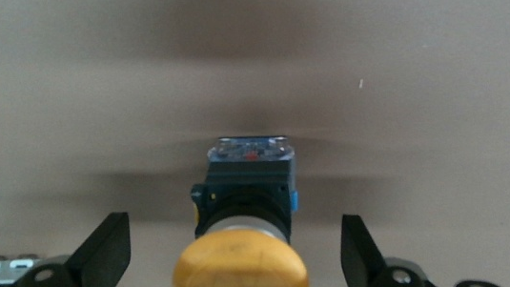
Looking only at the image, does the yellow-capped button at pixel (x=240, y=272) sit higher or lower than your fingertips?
lower
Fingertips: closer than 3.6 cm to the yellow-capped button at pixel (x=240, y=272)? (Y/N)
N
